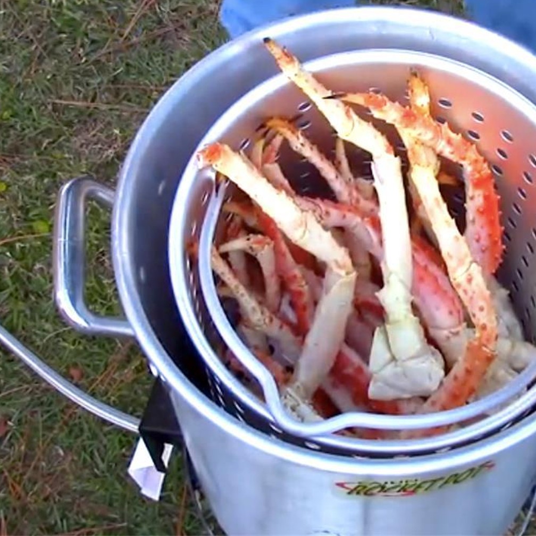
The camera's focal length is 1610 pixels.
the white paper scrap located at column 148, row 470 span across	33 millimeters
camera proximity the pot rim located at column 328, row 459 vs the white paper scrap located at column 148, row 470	the pot rim
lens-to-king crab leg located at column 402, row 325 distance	1014 millimeters
